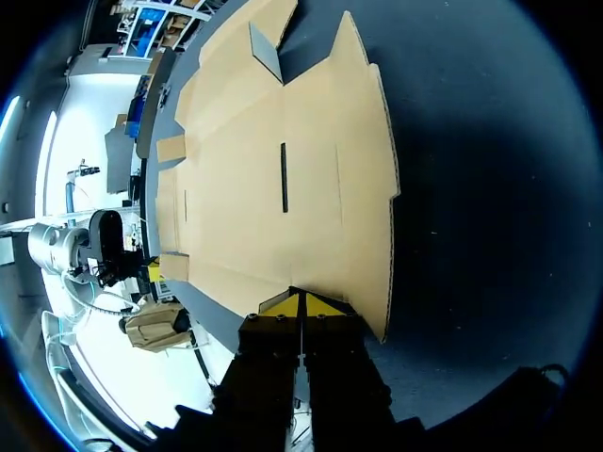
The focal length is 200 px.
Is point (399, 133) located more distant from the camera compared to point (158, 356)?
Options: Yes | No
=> No
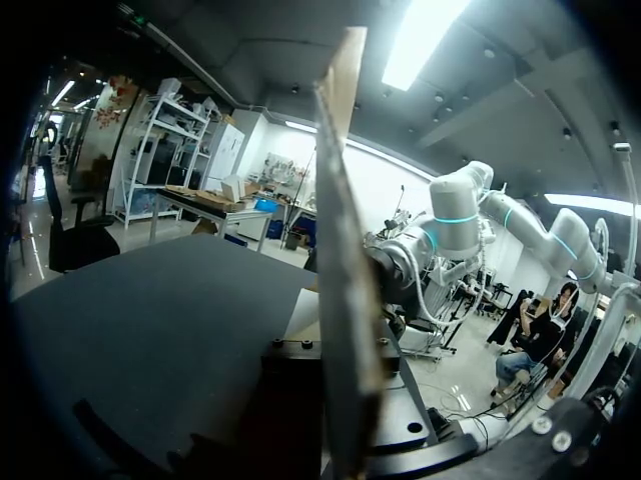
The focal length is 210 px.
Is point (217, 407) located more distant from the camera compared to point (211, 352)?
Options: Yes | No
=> No
